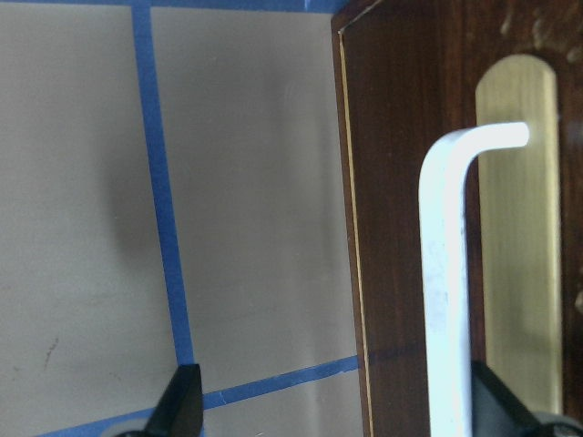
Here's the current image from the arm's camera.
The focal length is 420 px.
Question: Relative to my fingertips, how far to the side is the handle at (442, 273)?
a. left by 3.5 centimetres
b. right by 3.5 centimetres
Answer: b.

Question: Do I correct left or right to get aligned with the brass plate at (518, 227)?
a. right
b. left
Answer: a.

